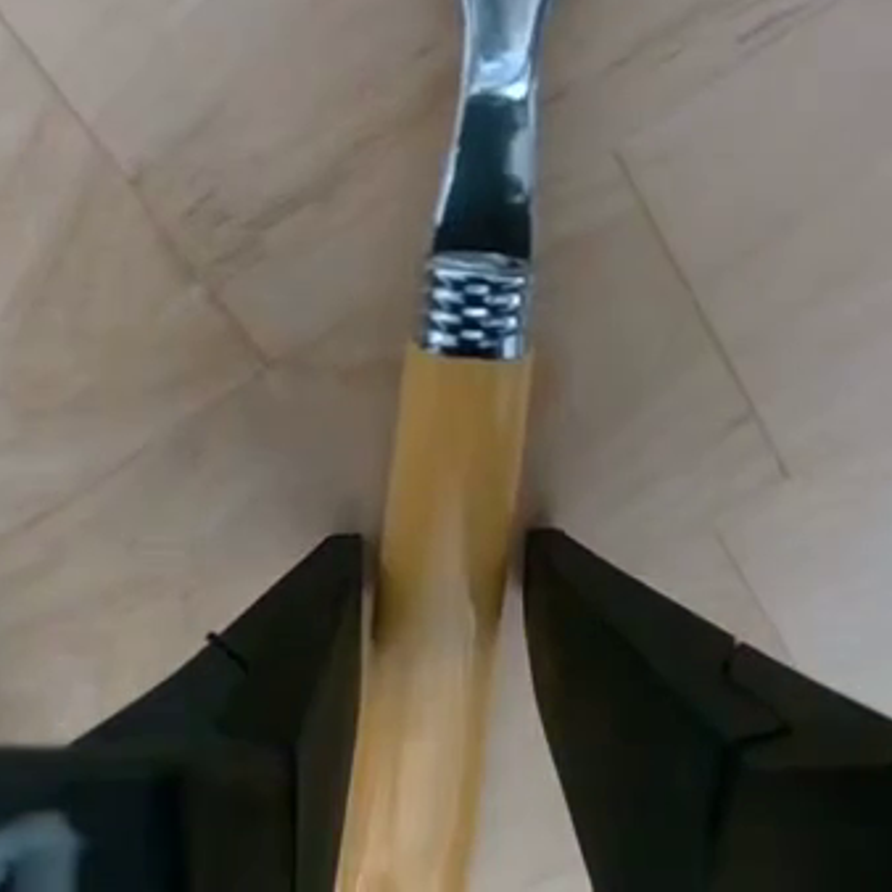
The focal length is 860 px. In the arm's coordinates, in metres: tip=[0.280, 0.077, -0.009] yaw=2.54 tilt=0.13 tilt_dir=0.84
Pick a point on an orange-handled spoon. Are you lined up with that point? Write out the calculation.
Orange-handled spoon: at (465, 444)
Going straight down, the gripper lands at: (441, 566)
Offset right in the picture ≈ 0.001 m
Offset up in the picture ≈ 0.022 m
Picture right, in the arm's axes = (cos(yaw), sin(yaw)) = (cos(2.54), sin(2.54)) = (-0.824, 0.566)
Picture up, in the arm's axes = (-sin(yaw), cos(yaw)) = (-0.566, -0.824)
Move = offset right × picture right + offset up × picture up = 0.001 × (-0.824, 0.566) + 0.022 × (-0.566, -0.824) = (-0.013, -0.018) m
Target = tip + move = (0.280, 0.077) + (-0.013, -0.018) = (0.267, 0.059) m
Length of the move = √((-0.013)² + (-0.018)²) = 0.022 m
Lined up (within 0.02 m)? 0.022 ≥ 0.02, so no
